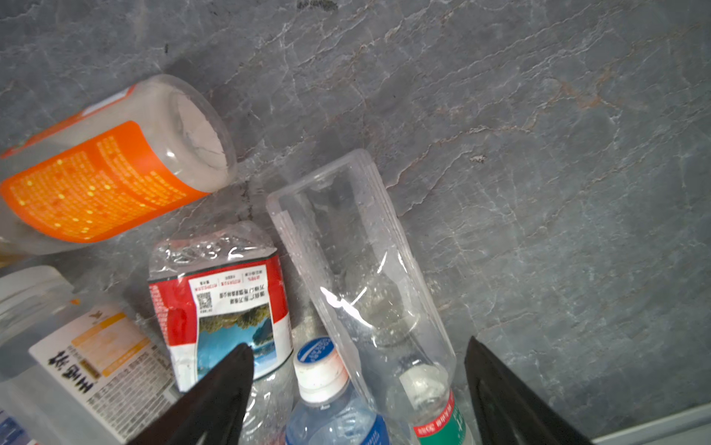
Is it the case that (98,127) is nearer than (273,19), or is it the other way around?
(98,127)

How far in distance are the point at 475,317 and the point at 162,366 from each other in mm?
224

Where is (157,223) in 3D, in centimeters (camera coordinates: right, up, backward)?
(-14.3, -0.6, -17.6)

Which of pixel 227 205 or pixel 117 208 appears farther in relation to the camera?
pixel 227 205

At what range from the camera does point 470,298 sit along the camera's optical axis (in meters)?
0.19

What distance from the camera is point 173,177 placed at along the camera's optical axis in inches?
4.70

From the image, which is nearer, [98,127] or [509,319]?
[98,127]

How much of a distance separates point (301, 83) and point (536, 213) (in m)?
0.19

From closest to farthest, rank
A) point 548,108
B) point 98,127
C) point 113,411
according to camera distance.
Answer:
point 98,127, point 113,411, point 548,108

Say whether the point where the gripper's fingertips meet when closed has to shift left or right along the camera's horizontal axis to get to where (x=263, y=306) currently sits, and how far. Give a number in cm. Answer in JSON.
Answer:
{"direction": "left", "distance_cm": 5.6}

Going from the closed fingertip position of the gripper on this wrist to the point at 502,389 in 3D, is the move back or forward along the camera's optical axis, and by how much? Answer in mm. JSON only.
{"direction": "back", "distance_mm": 25}

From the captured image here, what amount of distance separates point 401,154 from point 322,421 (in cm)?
16.4

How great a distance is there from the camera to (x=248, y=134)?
171 mm

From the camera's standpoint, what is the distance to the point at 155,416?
5.89 inches

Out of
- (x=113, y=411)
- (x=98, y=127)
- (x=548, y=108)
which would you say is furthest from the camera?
(x=548, y=108)

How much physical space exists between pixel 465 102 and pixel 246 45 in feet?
0.50

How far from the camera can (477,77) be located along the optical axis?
0.17m

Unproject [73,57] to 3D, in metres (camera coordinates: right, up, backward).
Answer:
(-0.186, 0.095, -0.162)

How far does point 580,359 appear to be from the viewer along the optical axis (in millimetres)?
199

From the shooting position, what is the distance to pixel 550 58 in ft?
0.56

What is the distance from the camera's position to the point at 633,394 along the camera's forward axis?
0.20m

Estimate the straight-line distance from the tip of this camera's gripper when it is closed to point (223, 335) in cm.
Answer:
9.3

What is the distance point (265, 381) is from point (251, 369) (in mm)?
69

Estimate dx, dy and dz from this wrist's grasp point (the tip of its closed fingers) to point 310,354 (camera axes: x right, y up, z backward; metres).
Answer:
(-0.029, -0.030, -0.059)

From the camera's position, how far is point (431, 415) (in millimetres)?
145

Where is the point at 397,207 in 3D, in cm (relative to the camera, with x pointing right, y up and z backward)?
(2.8, 0.5, -18.0)

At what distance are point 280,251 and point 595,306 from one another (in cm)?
24.5
